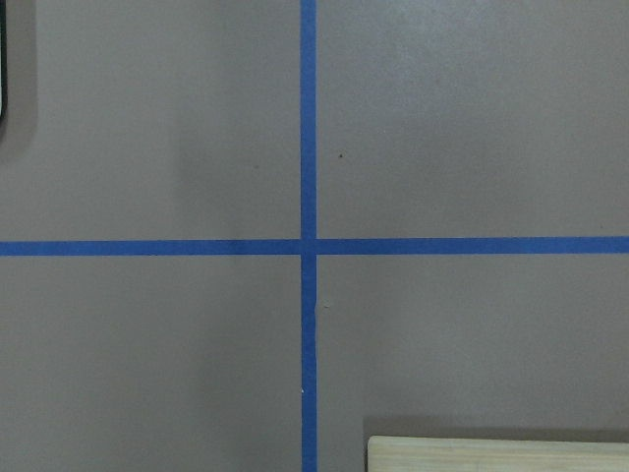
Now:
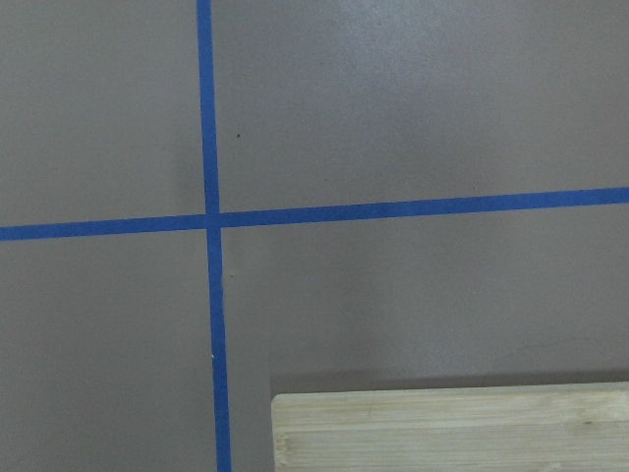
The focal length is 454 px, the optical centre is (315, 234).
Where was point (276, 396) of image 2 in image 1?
[371, 439]
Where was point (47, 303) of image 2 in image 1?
[126, 324]
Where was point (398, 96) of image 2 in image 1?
[520, 121]
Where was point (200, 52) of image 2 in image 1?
[302, 63]
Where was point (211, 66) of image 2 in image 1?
[314, 79]
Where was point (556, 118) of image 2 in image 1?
out of view
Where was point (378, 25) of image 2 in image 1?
[502, 41]
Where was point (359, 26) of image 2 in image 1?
[480, 41]
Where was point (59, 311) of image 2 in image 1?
[138, 333]
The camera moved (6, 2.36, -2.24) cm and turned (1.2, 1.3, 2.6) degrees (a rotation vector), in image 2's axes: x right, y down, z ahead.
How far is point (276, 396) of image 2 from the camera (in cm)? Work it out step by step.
Match in image 1: (371, 439)
Lens distortion: small
Without the rotation = (371, 439) rotated by (-1.2, -1.3, -2.6) degrees = (371, 447)
Parallax in x = 371 - 276 = 95 px
Pixels from centre = 371 - 315 = 56 px
Depth = (focal length × move right - pixels from centre × move ahead) / parallax = (454 × 6 - 56 × (-2.24)) / 95 = (2724 - (-125.44)) / 95 = 2849.44 / 95 = 30.0 cm
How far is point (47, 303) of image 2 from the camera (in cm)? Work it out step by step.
Match in image 1: (126, 324)
Lens distortion: small
Without the rotation = (126, 324) rotated by (-1.2, -1.3, -2.6) degrees = (117, 344)
Parallax in x = 117 - 47 = 70 px
Pixels from centre = 117 - 315 = -198 px
Depth = (focal length × move right - pixels from centre × move ahead) / parallax = (454 × 6 - (-198) × (-2.24)) / 70 = (2724 - 443.52) / 70 = 2280.48 / 70 = 32.6 cm
